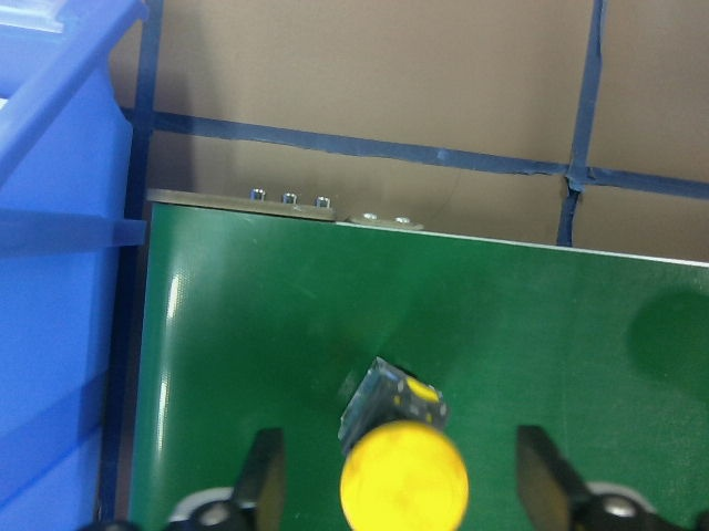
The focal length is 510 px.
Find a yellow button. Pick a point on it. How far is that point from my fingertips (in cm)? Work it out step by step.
Where the fingertips would meet: pixel (397, 451), depth: about 16.0 cm
Yellow button: pixel (404, 476), depth: about 16.8 cm
Ahead = object depth - fingertip depth = 16.8 - 16.0 = 0.8 cm
Right of the fingertips: about 0.3 cm
Down from the fingertips: about 1.1 cm
Total distance = sqrt(ahead^2 + right^2 + down^2) = sqrt(0.8^2 + 0.3^2 + 1.1^2) = 1.4 cm
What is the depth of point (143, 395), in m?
0.22
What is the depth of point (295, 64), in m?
0.28
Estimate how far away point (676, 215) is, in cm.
30.1
